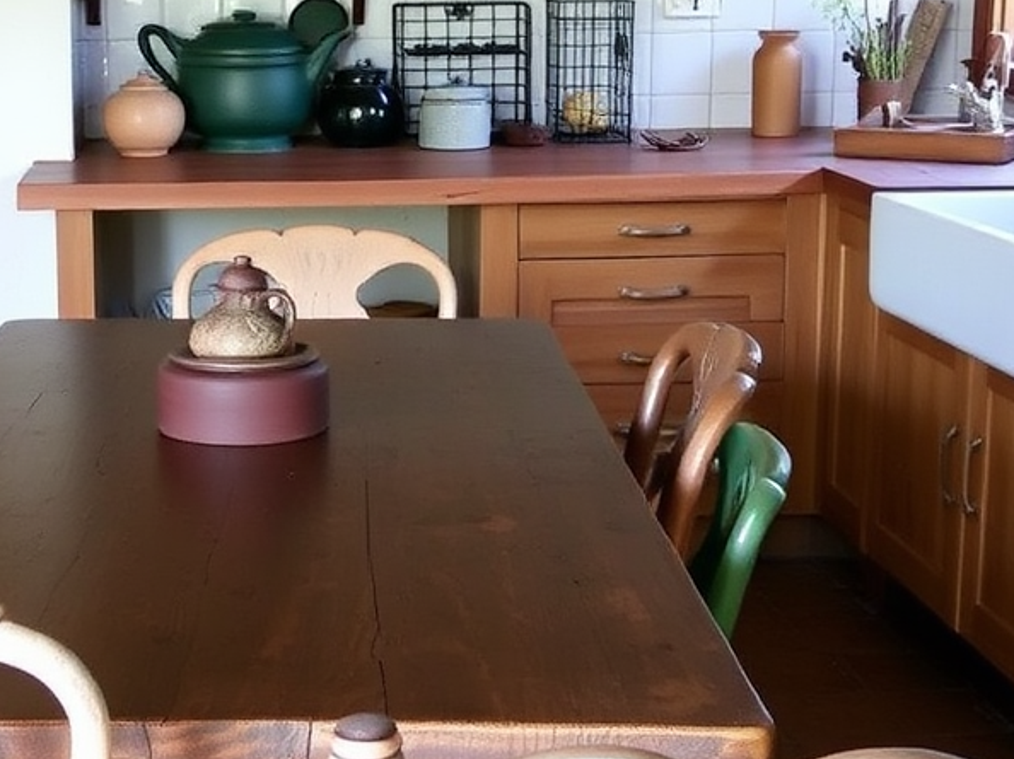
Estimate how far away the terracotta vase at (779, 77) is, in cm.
484.4
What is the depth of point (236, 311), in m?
2.547
